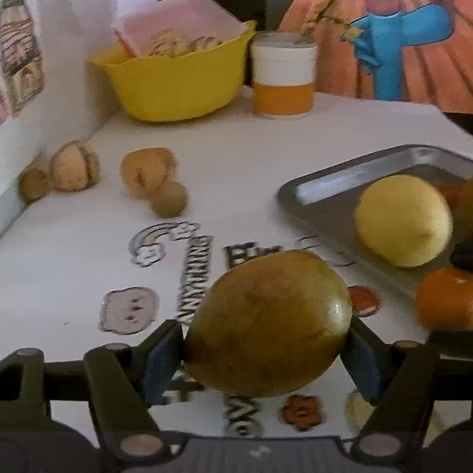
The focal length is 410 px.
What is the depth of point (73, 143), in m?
0.329
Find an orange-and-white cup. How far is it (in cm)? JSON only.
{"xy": [283, 57], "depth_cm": 45.3}
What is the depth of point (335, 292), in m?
0.136
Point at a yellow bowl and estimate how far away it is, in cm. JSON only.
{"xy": [158, 90], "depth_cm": 43.3}
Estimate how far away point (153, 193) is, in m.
0.294
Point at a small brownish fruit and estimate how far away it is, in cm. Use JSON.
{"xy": [271, 324], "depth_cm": 12.9}
